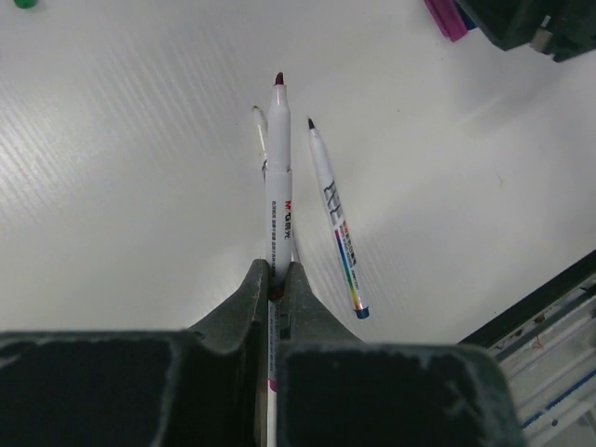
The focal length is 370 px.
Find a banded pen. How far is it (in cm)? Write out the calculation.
Position in the image: (335, 224)
Edge pixels: (309, 118), (363, 318)
Apparent size = sqrt((363 - 309)**2 + (318 - 118)**2) = 207 px
Actual size ~ 13.5 cm
Depth = focal length * actual size / apparent size = 370 * 13.5 / 207 = 24.1 cm
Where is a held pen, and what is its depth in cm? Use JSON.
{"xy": [277, 186], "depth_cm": 12.9}
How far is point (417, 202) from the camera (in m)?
0.254
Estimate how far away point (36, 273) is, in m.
0.199
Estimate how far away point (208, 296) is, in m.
0.224
